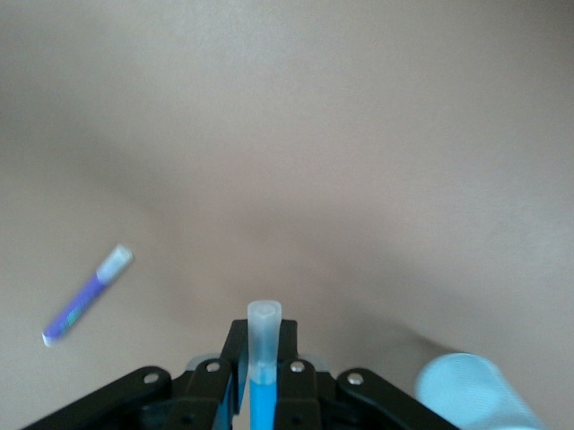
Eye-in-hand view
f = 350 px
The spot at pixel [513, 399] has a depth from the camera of 0.28 metres.
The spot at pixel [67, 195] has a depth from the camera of 0.32 metres.
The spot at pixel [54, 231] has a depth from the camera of 0.33 metres.
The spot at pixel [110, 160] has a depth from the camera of 0.31 metres.
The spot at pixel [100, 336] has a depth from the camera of 0.36 metres.
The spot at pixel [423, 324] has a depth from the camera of 0.33 metres.
